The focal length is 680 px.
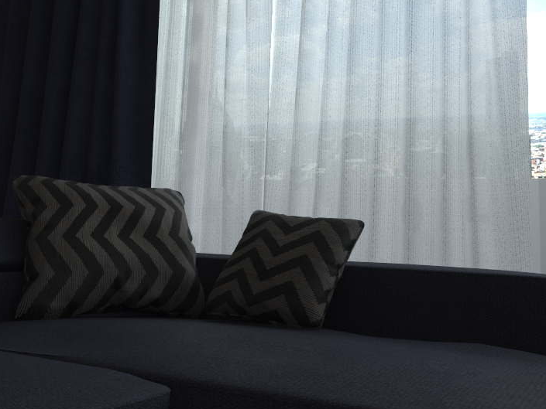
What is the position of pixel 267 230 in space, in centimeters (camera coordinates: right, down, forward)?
(-2, 8, 215)

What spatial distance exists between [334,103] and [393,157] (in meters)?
0.36

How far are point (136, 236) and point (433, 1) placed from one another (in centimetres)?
153

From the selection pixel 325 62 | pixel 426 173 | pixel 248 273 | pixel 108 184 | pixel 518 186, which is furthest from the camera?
pixel 108 184

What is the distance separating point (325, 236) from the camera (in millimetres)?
2053

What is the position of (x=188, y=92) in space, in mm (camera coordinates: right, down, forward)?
(-398, -530, 3207)

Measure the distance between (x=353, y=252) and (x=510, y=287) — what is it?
990 millimetres

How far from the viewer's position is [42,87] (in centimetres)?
368

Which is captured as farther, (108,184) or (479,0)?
(108,184)

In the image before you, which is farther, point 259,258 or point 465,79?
point 465,79

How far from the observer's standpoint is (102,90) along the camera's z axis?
11.2ft

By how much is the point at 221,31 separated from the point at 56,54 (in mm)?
948

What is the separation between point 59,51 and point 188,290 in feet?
6.30

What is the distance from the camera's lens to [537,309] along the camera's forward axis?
1.82 meters

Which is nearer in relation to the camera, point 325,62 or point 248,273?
point 248,273

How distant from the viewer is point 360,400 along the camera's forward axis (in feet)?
3.90

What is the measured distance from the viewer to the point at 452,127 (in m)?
2.62

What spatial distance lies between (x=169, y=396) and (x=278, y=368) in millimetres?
214

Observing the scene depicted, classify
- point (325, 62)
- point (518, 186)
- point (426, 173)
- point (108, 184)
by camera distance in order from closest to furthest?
point (518, 186)
point (426, 173)
point (325, 62)
point (108, 184)

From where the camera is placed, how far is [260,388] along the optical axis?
1.27m

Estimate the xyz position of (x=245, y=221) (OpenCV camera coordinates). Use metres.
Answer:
(-0.12, 0.07, 3.06)

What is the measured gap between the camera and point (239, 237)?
3067 millimetres

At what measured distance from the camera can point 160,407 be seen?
126 cm
